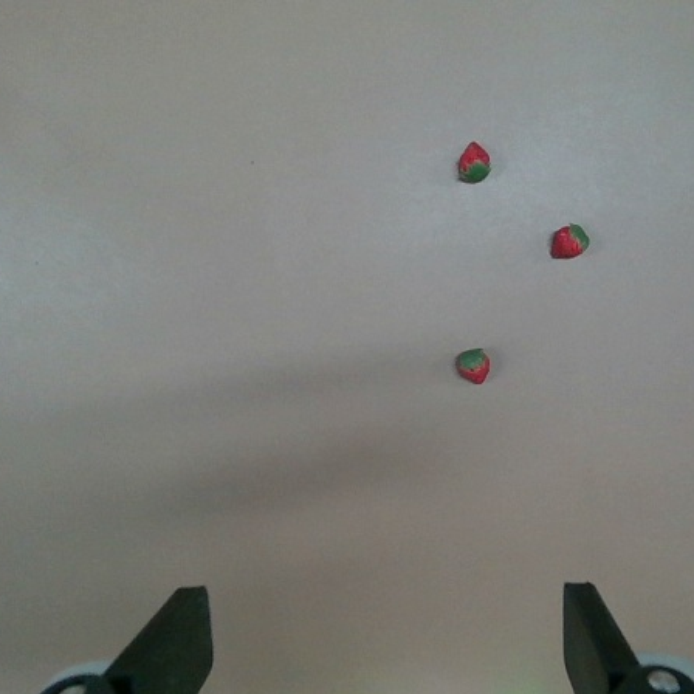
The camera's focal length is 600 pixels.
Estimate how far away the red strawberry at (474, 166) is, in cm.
55.4
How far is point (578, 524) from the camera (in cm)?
66.3
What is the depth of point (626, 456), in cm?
64.7
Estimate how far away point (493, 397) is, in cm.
63.7
